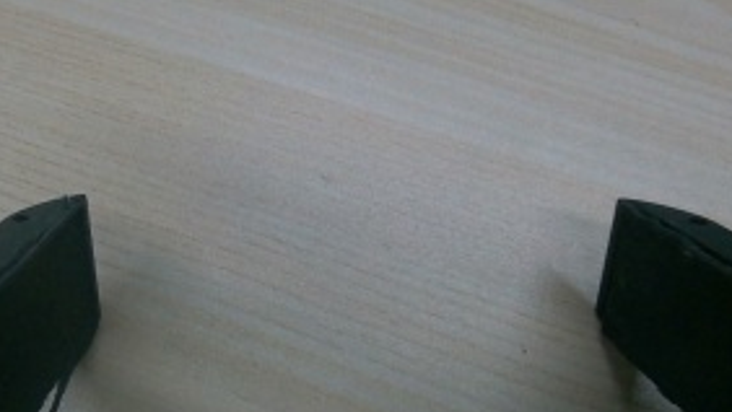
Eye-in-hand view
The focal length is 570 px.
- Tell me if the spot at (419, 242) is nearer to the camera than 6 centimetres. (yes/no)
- no
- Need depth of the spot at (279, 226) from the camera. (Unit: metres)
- 0.108 metres
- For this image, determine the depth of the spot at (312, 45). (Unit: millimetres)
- 127 millimetres
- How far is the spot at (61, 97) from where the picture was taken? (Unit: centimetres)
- 11.4 centimetres
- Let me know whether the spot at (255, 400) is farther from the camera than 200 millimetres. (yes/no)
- no
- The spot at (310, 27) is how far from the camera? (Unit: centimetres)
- 12.9 centimetres
